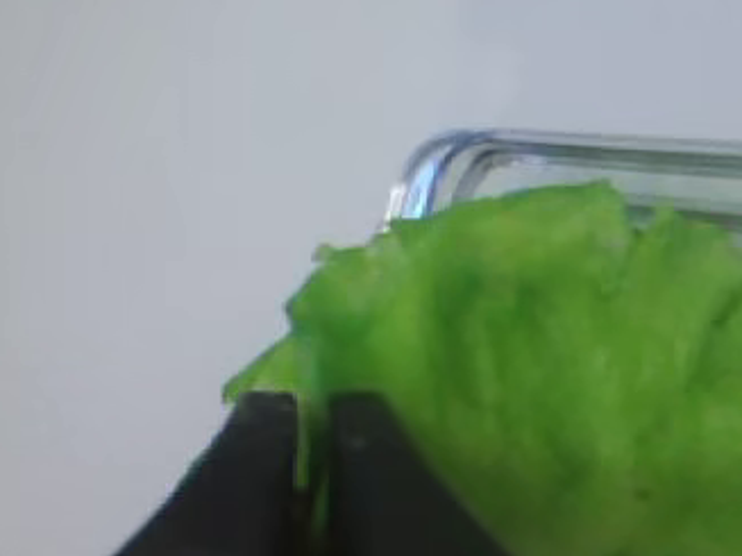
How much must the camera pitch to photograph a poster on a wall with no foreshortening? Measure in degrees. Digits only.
47

